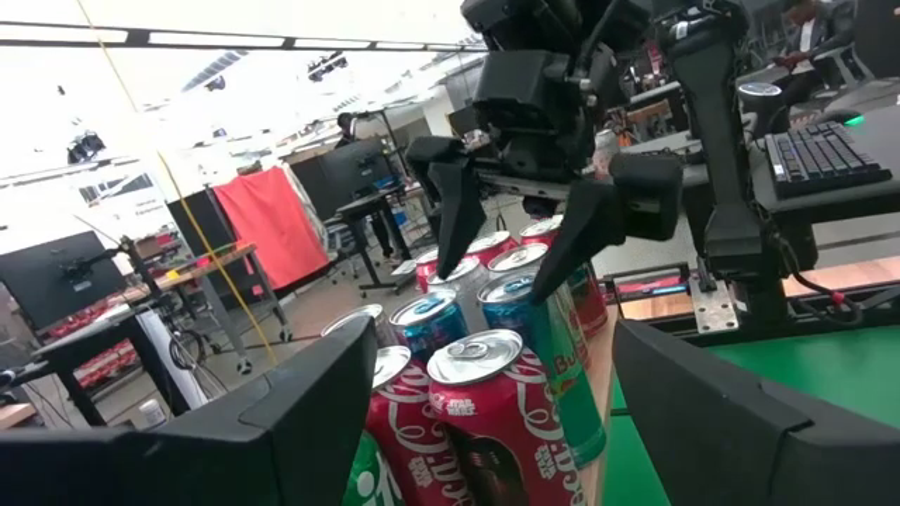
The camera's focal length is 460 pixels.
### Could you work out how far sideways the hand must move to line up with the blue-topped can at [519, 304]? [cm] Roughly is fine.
right 3 cm

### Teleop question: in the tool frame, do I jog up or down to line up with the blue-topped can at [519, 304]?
down

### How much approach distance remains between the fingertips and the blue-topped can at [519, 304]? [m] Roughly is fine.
0.17 m

